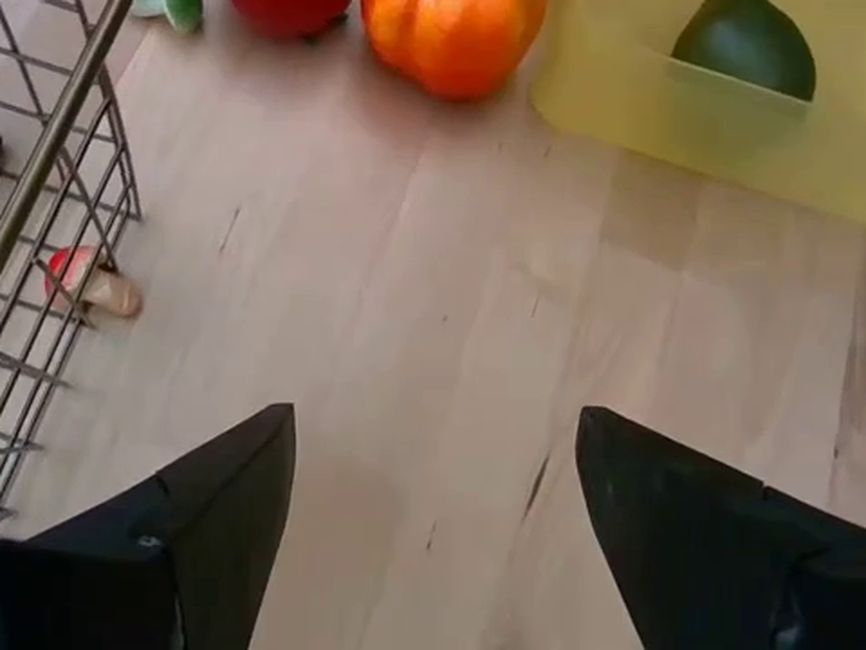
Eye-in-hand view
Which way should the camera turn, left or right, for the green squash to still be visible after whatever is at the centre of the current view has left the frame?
right
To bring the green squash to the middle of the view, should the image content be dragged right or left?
left
